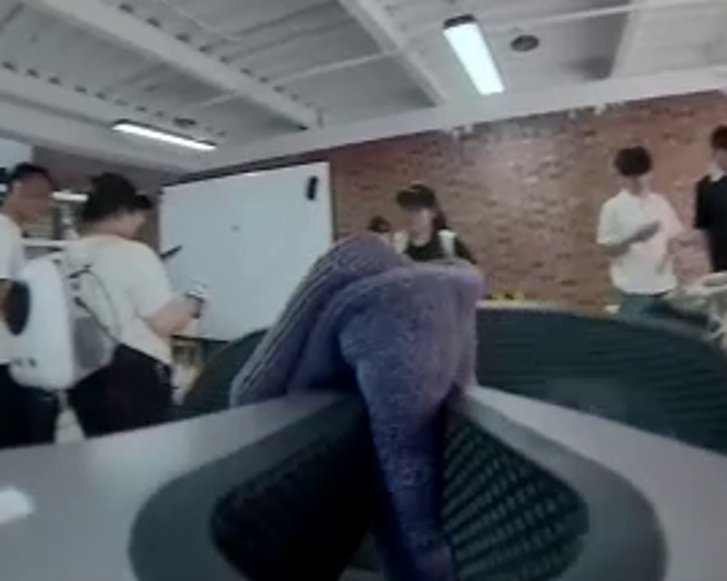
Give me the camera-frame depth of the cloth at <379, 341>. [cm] About 10.0 centimetres from the camera.
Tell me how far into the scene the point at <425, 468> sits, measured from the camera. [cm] It's about 10.5 centimetres away.
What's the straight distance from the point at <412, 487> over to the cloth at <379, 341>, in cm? Roughly 4.1 centimetres.
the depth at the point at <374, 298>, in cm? Depth: 9.9 centimetres.
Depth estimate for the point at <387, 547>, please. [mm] Estimated at 116 millimetres.
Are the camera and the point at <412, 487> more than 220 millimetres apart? no
